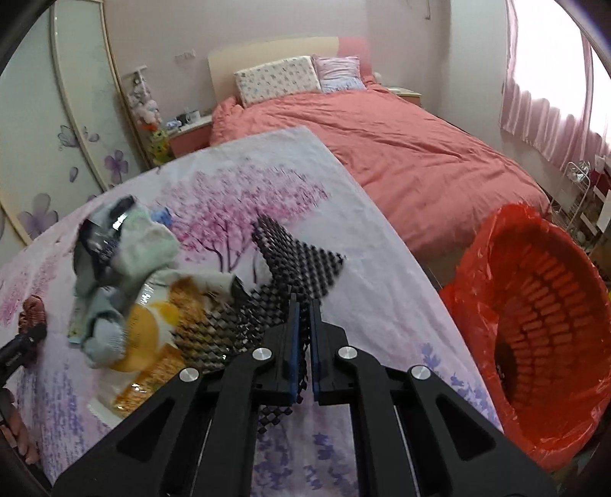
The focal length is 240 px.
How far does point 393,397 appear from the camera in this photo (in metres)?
0.06

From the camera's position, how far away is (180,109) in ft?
5.43

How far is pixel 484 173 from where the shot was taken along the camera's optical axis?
0.68 m

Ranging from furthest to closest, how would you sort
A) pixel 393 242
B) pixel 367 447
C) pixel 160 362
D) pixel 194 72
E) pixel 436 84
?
pixel 436 84, pixel 194 72, pixel 393 242, pixel 160 362, pixel 367 447

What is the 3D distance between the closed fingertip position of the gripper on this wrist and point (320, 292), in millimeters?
24

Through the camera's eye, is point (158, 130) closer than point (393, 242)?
No

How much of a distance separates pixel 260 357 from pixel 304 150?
284mm

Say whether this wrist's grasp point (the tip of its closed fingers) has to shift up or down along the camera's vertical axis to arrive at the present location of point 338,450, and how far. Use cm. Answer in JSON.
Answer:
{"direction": "down", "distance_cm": 6.5}

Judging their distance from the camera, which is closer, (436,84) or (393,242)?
(393,242)

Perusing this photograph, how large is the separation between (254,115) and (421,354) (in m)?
1.60

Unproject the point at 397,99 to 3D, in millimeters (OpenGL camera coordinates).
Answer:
(698, 1123, -1420)

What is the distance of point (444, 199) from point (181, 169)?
65.0cm

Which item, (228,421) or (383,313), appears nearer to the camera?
(228,421)

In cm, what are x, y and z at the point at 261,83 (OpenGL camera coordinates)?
(-34.8, 132.8, -152.7)

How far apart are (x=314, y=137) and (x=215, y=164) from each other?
0.508ft

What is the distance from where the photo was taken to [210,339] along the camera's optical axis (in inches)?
4.74

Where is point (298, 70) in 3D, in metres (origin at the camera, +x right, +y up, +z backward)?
(-0.060, 1.479, -1.546)

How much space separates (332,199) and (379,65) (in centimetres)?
256.1

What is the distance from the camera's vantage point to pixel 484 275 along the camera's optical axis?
0.14m

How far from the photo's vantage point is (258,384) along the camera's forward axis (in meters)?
0.07

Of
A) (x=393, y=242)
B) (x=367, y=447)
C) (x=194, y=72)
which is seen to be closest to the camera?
(x=367, y=447)

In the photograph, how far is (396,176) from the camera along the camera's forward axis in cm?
68.3

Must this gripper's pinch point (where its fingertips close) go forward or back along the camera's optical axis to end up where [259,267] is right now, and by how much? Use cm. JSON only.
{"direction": "forward", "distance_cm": 4.4}

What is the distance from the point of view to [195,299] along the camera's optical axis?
0.457 ft

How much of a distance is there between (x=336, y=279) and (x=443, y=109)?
125.76 inches

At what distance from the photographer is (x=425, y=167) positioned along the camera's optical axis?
0.72 m

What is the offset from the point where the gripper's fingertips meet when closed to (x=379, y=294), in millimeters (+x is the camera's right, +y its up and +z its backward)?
(47, 7, -16)
